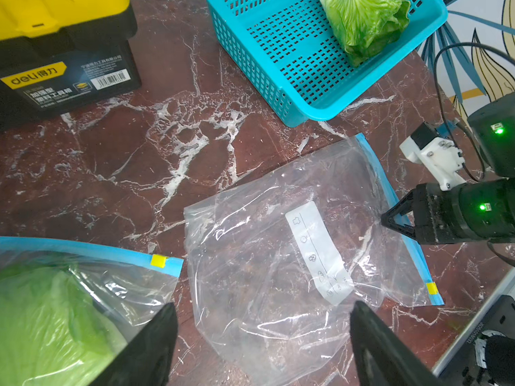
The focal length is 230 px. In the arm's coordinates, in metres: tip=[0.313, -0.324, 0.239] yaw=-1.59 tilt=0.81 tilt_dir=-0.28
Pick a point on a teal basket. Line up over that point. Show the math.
Teal basket: at (272, 28)
Spot straight below the gripper: (218, 275)
Error right in the picture ≈ 0.074 m
Error up in the picture ≈ 0.389 m
Picture right, in the arm's axes = (cos(yaw), sin(yaw)) = (cos(-1.59), sin(-1.59)) = (-0.019, -1.000)
Picture up, in the arm's axes = (-sin(yaw), cos(yaw)) = (1.000, -0.019)
Move = error right × picture right + error up × picture up = 0.074 × (-0.019, -1.000) + 0.389 × (1.000, -0.019) = (0.388, -0.081) m
Target = tip + move = (0.313, -0.324) + (0.388, -0.081) = (0.701, -0.405) m
Distance to move = √(0.388² + (-0.081)²) = 0.396 m
Lined up before the move (within 0.02 m)? 0.396 ≥ 0.02, so no
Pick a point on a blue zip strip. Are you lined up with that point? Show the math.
Blue zip strip: at (360, 136)
Spot straight below the gripper: (218, 275)
Error right in the picture ≈ 0.232 m
Error up in the picture ≈ 0.208 m
Picture right, in the arm's axes = (cos(yaw), sin(yaw)) = (cos(-1.59), sin(-1.59)) = (-0.019, -1.000)
Picture up, in the arm's axes = (-sin(yaw), cos(yaw)) = (1.000, -0.019)
Move = error right × picture right + error up × picture up = 0.232 × (-0.019, -1.000) + 0.208 × (1.000, -0.019) = (0.204, -0.236) m
Target = tip + move = (0.313, -0.324) + (0.204, -0.236) = (0.517, -0.560) m
Distance to move = √(0.204² + (-0.236)²) = 0.312 m
Lined up (within 0.02 m)? 0.312 ≥ 0.02, so no
